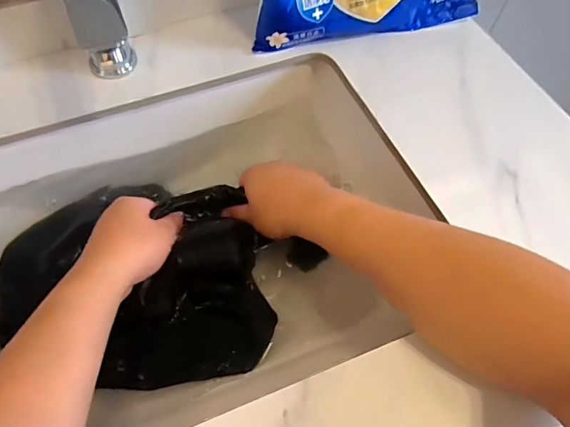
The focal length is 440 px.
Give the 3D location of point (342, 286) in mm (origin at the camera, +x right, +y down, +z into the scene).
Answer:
(55, 71, 432)

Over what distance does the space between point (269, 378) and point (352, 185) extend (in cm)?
21.6

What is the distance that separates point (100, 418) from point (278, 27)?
1.291 feet

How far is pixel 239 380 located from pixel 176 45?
34.8 cm

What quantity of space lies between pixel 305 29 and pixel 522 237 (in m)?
0.283

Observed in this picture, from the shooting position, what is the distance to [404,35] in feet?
1.621

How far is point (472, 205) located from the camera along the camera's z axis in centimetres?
39.4

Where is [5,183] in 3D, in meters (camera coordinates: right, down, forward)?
(-0.307, -0.033, 0.460)

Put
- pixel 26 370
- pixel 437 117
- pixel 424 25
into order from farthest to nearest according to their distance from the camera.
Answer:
pixel 424 25
pixel 437 117
pixel 26 370

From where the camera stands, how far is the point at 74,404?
275mm

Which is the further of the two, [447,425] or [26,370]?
[447,425]

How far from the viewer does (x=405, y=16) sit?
48.4cm

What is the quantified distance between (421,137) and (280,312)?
0.215 meters

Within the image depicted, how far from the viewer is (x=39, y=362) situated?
264mm

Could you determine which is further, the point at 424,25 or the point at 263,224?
the point at 424,25

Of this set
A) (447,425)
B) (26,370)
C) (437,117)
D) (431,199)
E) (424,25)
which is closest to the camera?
(26,370)

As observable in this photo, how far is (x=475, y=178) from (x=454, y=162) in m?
0.023

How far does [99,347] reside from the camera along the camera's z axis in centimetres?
31.0

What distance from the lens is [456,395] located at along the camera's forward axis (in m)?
0.313

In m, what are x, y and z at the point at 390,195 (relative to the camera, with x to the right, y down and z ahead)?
(0.104, -0.018, 0.445)

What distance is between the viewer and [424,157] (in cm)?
41.7

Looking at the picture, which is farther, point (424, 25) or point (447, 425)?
point (424, 25)

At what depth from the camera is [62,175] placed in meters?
0.473
